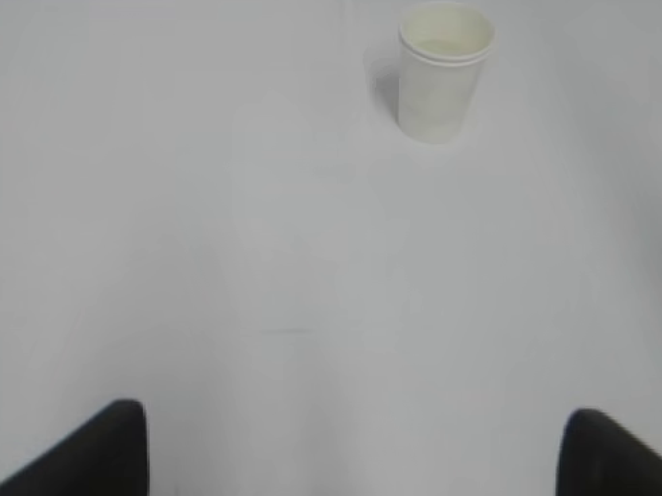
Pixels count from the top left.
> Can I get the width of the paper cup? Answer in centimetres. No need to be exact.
6 centimetres
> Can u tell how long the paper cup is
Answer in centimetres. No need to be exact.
10 centimetres
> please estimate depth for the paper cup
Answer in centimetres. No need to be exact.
52 centimetres
